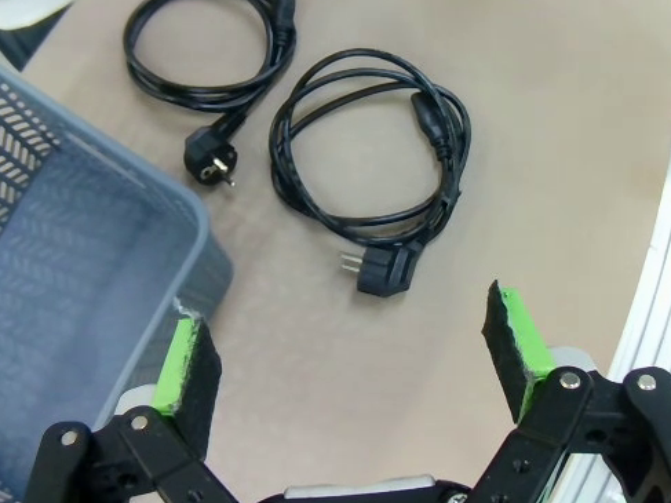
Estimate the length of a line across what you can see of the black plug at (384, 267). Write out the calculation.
Actual span ≈ 3.4 cm
Edges: (382, 247), (387, 296)
Span in pixels = sqrt((387 - 382)^2 + (296 - 247)^2) = 49 px
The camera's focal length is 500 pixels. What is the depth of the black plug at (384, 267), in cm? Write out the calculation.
Depth = focal length * actual span / span in pixels = 500 * 3.4 / 49 = 34.7 cm
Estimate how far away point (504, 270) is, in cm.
37.3
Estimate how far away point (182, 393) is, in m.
0.102
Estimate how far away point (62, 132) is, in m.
0.311
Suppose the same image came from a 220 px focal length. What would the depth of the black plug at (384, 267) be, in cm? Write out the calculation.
Depth = focal length * actual span / span in pixels = 220 * 3.4 / 49 = 15.3 cm
